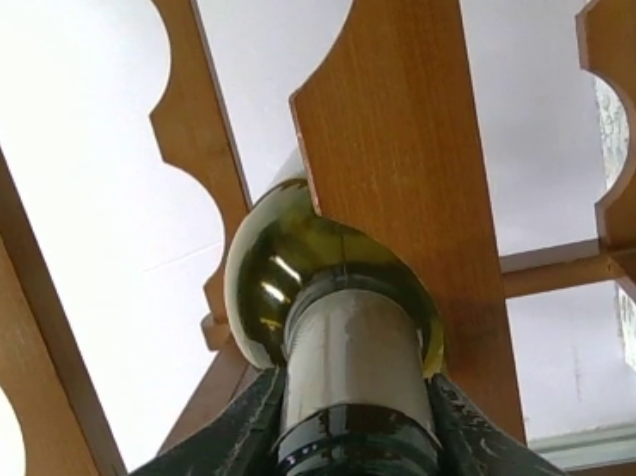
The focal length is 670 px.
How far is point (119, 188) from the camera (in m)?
0.512
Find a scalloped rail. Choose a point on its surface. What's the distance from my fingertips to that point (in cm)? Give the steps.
Where the fingertips would meet: at (360, 392), depth: about 14.9 cm
Scalloped rail: at (387, 114), depth: about 13.6 cm
Ahead = object depth - fingertip depth = 13.6 - 14.9 = -1.3 cm
Right of the fingertips: about 0.6 cm
Down from the fingertips: about -5.8 cm
Distance = sqrt(ahead^2 + right^2 + down^2) = sqrt((-1.3)^2 + 0.6^2 + (-5.8)^2) = 6.0 cm
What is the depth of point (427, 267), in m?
0.147
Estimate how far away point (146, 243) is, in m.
0.524
